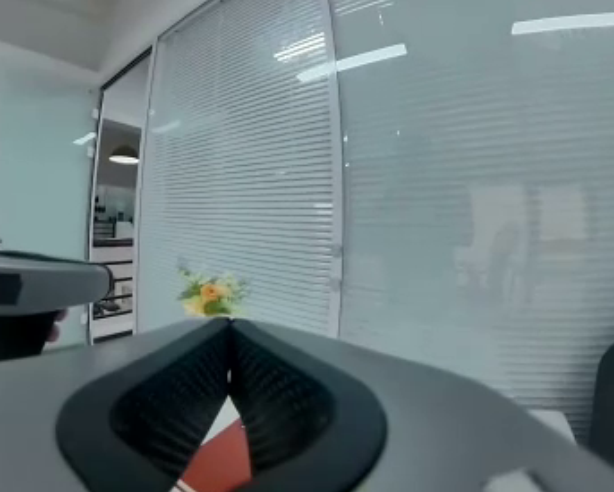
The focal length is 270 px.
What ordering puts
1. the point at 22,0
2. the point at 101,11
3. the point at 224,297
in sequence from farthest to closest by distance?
1. the point at 101,11
2. the point at 22,0
3. the point at 224,297

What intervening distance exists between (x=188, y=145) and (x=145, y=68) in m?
0.985

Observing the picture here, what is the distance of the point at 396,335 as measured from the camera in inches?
28.18

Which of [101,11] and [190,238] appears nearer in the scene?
[190,238]

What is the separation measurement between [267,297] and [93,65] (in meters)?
2.363

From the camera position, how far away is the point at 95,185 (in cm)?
165.8

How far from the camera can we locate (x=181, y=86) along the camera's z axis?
104.9cm

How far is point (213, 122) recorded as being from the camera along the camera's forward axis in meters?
0.961

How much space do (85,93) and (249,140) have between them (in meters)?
1.827

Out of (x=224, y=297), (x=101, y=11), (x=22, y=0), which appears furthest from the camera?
(x=101, y=11)

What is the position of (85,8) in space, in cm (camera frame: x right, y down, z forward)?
(-181.7, -202.8, 121.5)

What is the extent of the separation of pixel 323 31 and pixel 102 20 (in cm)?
234.2

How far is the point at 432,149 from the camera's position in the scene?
2.106 ft

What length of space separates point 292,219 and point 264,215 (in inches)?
4.26

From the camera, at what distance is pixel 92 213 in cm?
166.7

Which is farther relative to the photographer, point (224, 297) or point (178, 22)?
point (178, 22)

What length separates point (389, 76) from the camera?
661 mm

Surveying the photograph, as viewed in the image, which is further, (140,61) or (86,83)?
(86,83)

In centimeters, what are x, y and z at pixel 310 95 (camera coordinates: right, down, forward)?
(3.0, -46.2, 77.0)

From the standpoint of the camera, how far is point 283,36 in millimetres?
790

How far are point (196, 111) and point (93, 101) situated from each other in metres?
1.441

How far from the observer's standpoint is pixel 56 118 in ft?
4.202

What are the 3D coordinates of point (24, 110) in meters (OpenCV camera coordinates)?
(-1.934, -0.878, 1.047)
